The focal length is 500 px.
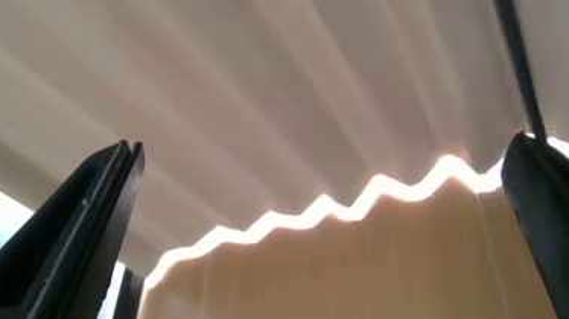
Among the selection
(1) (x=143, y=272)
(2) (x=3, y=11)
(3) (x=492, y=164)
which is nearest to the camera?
(2) (x=3, y=11)

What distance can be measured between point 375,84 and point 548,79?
333 mm

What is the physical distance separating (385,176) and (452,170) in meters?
0.156

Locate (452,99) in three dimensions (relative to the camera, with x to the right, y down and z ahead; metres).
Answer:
(0.335, -0.120, 0.990)

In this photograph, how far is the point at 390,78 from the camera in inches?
37.06

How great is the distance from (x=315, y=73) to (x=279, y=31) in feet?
0.388

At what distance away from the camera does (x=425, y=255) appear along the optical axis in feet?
3.677

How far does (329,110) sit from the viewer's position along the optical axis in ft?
3.333

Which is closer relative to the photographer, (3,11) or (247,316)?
(3,11)

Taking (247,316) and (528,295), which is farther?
(247,316)

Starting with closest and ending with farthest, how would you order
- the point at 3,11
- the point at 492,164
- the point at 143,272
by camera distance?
1. the point at 3,11
2. the point at 492,164
3. the point at 143,272

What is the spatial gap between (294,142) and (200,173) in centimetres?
24.9

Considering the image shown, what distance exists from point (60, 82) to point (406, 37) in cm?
65.5

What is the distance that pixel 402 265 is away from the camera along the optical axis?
1.138 metres

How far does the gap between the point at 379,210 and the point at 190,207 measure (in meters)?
0.483

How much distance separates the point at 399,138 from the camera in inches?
42.25

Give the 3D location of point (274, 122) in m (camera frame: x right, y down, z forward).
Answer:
(-0.021, -0.077, 1.034)

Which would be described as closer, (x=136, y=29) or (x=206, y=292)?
(x=136, y=29)

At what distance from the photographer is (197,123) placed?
1036mm

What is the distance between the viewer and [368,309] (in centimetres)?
112.2

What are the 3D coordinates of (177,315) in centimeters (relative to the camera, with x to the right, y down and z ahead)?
(-31.1, 45.2, 141.6)

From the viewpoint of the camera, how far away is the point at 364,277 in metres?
1.169

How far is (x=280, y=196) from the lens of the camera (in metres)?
1.239
